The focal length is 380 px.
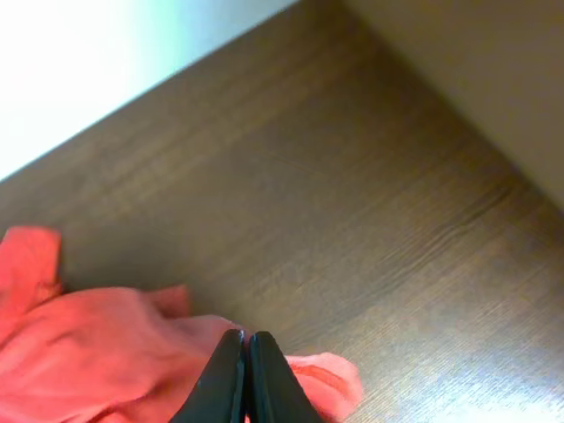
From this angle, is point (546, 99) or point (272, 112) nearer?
point (546, 99)

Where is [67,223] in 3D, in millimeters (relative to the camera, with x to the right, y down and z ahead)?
(-283, 16, 477)

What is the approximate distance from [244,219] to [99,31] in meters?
0.280

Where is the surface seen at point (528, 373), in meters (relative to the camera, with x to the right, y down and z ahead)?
(0.263, 0.174, 0.434)

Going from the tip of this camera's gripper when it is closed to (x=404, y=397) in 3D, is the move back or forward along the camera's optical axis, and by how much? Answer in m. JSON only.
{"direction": "forward", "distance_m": 0.328}

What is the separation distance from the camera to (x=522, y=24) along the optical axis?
0.407 meters

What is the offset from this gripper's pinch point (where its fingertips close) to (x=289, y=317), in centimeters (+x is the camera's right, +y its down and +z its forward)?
(1.7, 8.9, 35.2)

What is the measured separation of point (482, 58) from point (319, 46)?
0.722 feet

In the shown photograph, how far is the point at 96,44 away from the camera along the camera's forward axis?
0.431m

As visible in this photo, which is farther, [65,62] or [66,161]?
[66,161]

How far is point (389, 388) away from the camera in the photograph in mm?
425

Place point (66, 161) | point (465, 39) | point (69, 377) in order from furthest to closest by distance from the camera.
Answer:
point (66, 161), point (465, 39), point (69, 377)

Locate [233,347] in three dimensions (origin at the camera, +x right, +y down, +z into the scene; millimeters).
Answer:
(-11, 29, 81)

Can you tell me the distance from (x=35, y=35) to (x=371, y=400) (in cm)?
52.8

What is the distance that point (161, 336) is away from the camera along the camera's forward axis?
41.4 cm

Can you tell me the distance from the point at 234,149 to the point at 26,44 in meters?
0.265

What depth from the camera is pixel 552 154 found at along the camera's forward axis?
18.28 inches

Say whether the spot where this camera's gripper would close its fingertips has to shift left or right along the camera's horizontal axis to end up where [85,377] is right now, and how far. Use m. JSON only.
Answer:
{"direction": "left", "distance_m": 0.205}

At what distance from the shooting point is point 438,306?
1.493 feet

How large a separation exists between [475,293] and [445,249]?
57mm

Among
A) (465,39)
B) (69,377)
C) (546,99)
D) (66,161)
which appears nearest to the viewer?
(69,377)

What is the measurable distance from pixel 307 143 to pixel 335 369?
0.926ft

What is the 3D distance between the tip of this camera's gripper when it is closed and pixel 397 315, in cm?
39.2

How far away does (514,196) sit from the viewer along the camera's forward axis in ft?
1.644

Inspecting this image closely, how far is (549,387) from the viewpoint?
1.413 feet

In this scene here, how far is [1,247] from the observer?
1.487 ft
